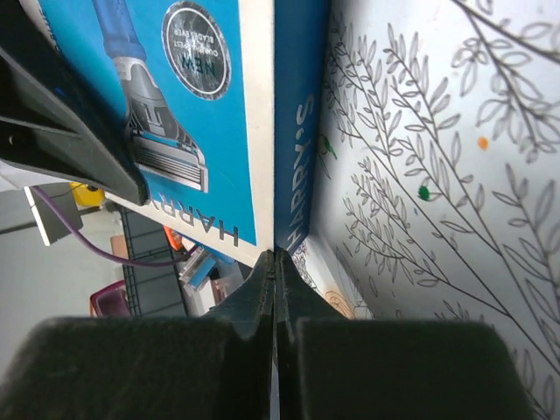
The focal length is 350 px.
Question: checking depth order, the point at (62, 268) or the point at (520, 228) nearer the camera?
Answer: The point at (520, 228)

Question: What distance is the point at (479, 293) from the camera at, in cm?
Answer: Roughly 7.9 centimetres

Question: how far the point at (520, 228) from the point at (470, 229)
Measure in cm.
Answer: Roughly 1.2 centimetres

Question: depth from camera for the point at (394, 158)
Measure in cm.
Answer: Roughly 9.5 centimetres

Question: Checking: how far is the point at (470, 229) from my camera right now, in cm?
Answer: Roughly 7.6 centimetres

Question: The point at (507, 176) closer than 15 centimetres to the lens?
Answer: Yep

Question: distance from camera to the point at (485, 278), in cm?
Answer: Roughly 7.6 centimetres

